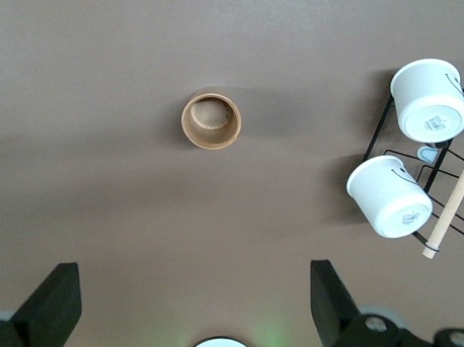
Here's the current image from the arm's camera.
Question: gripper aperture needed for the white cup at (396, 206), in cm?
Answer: The white cup at (396, 206): about 8.3 cm.

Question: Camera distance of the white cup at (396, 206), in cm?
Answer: Close to 52.6 cm.

